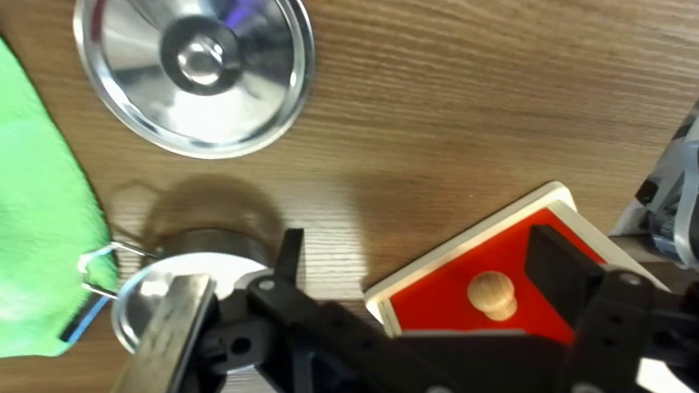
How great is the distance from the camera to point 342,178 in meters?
0.23

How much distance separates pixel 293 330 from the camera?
0.09 metres

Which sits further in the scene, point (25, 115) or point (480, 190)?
point (480, 190)

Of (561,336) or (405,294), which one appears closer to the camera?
(561,336)

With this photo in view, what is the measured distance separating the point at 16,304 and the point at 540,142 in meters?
0.31

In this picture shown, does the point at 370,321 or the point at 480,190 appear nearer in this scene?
the point at 480,190

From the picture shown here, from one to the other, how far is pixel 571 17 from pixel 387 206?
13.5 cm

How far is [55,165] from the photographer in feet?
0.64

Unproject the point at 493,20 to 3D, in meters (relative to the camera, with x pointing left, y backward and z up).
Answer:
(-0.069, -0.196, 0.084)

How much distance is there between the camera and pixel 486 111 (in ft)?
0.73

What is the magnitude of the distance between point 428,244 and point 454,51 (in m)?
0.12

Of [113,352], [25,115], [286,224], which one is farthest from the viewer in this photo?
[113,352]

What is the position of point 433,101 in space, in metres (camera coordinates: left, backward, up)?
(-0.044, -0.214, 0.050)

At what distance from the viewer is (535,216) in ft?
0.83

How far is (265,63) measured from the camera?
0.19 metres

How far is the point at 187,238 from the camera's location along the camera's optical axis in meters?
0.23

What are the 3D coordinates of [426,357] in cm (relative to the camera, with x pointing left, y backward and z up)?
(-1.6, -8.6, -3.4)

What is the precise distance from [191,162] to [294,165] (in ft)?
0.17

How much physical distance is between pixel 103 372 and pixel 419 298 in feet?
0.75

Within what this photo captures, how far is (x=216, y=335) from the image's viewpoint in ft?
0.34

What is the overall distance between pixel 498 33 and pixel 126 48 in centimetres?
17.0

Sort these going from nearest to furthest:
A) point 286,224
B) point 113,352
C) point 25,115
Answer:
point 25,115
point 286,224
point 113,352

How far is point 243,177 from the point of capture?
0.22 metres
